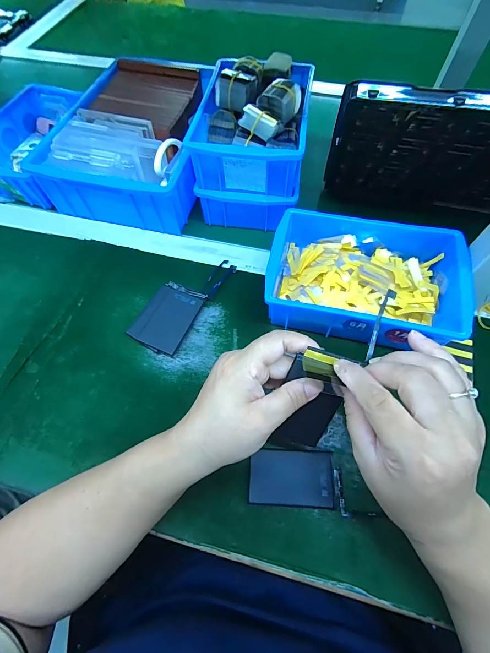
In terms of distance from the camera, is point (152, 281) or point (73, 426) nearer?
point (73, 426)

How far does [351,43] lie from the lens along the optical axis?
2.331 ft

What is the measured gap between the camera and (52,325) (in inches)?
14.63

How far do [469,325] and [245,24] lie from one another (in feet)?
2.794

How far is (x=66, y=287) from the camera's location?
0.396 meters

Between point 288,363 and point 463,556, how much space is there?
15.4 centimetres

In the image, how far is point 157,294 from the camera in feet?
1.253

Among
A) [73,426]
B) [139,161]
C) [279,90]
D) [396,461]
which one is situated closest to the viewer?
[396,461]

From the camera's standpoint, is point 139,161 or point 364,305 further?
point 139,161

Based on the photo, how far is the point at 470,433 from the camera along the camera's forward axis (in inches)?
6.66

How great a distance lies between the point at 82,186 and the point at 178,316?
0.704 ft

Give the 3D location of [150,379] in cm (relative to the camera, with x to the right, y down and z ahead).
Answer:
(-10.4, 5.8, 34.0)

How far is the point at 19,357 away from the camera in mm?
351

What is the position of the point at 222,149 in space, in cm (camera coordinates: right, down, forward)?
(-2.5, -19.7, 34.5)

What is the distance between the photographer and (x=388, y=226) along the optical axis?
14.57 inches

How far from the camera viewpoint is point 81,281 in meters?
0.401

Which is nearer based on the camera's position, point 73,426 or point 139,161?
point 73,426

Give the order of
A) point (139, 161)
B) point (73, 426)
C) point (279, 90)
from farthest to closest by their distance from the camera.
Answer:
point (139, 161) > point (279, 90) > point (73, 426)

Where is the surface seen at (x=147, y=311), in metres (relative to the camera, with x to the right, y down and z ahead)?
(-0.116, -0.017, 0.369)

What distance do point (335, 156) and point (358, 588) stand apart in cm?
44.3

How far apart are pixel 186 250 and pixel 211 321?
118mm

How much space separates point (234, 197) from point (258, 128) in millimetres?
80

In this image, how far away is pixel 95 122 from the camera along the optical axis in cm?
43.3
